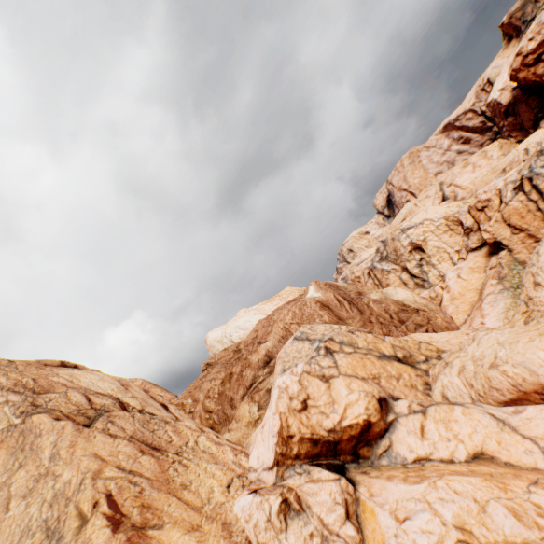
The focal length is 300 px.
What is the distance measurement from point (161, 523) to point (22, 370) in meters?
12.4

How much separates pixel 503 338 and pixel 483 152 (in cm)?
5652

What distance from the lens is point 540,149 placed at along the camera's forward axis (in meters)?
24.4

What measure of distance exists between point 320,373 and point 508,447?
6.68 meters

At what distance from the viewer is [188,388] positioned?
2212 cm

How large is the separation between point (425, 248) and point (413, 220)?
16.7 ft

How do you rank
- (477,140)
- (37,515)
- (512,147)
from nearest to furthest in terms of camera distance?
1. (37,515)
2. (512,147)
3. (477,140)

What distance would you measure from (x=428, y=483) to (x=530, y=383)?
4.52m

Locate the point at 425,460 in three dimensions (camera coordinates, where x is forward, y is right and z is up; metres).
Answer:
(10.01, 5.22, -6.40)

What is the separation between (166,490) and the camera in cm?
1003

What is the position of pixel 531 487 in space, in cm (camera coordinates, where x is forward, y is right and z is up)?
(749, 657, -547)

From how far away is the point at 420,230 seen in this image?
1768 inches

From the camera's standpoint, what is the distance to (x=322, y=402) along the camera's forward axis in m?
12.2

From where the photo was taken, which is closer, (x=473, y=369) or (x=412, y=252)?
(x=473, y=369)

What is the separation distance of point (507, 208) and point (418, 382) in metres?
21.5

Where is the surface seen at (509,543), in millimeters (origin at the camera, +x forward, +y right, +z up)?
(6587, 5307, -6093)

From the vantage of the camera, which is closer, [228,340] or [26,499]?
[26,499]

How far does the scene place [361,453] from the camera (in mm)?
11231

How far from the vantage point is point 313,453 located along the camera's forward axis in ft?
36.5

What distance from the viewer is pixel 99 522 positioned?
7.82 m

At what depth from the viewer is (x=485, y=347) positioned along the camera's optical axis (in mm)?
11851

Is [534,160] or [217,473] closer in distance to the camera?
[217,473]

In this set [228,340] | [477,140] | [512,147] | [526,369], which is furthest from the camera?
[477,140]
